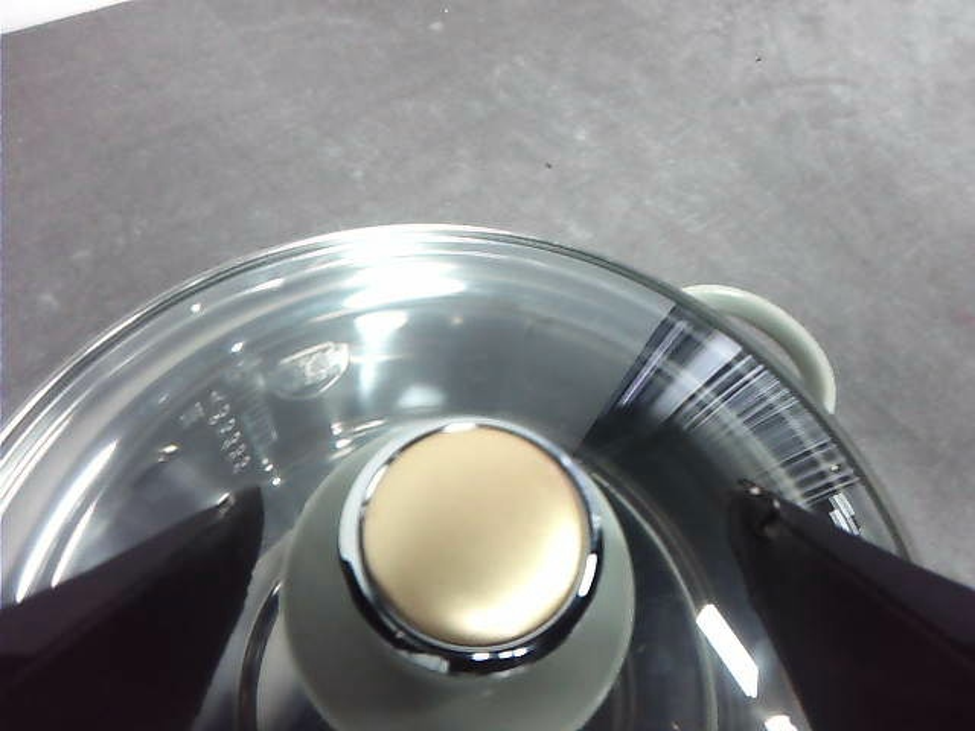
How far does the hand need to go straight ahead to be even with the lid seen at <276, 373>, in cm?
roughly 8.9 centimeters
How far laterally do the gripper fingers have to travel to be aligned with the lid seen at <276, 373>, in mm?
left 70 millimeters
